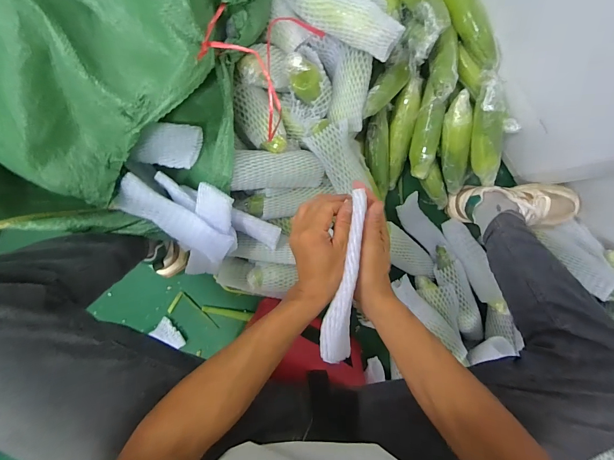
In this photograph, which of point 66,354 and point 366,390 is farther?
point 366,390

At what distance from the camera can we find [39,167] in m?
0.492

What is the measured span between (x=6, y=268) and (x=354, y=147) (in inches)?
22.63

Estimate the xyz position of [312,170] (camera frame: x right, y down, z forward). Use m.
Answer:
(0.010, -0.118, 0.626)

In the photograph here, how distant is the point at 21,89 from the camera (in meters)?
0.432

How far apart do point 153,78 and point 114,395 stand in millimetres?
394

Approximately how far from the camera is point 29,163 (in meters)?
0.491

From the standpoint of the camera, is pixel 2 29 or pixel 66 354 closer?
pixel 66 354

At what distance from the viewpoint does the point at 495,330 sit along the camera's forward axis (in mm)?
753

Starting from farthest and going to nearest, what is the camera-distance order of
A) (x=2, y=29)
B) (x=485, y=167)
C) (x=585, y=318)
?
(x=485, y=167) → (x=585, y=318) → (x=2, y=29)

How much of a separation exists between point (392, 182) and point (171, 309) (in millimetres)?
622

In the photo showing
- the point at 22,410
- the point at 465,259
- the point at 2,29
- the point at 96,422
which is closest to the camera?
the point at 22,410

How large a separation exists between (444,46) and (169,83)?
0.499 metres

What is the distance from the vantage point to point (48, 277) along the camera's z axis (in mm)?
384

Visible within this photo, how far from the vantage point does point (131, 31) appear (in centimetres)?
44.1

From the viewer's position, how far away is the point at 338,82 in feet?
1.955

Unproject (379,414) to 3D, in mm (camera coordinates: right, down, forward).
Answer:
(100, 255, 439)

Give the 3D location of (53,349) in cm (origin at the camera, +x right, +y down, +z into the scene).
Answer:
(-25.8, 12.2, 32.5)

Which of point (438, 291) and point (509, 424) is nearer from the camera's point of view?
point (509, 424)

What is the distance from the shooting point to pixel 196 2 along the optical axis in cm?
40.6

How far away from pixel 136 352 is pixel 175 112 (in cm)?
39.9

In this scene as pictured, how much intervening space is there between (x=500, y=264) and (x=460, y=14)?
1.578 feet

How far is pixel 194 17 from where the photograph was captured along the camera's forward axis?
1.337ft
